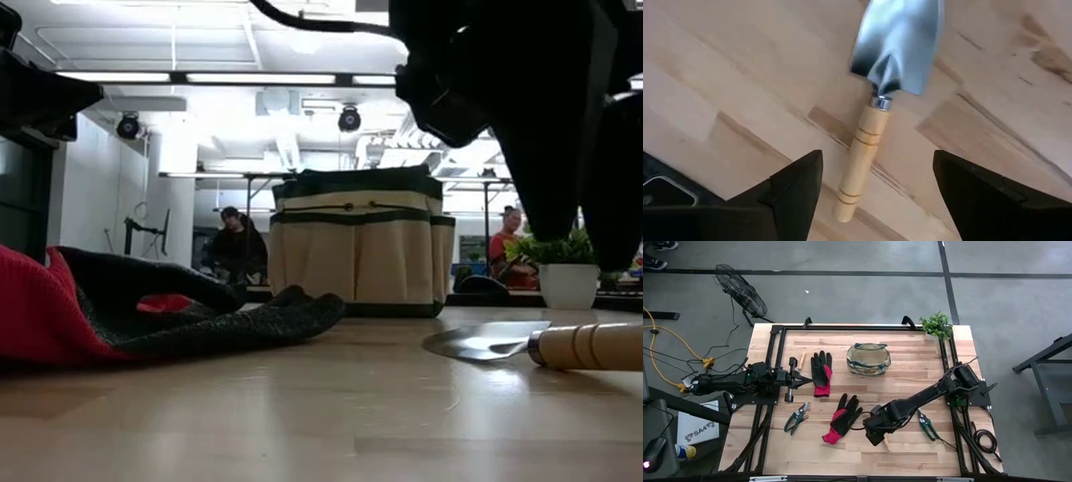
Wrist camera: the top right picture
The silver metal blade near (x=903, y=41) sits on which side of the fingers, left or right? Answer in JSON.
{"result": "right"}
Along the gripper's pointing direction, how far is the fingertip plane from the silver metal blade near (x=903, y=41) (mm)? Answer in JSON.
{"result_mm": 34}
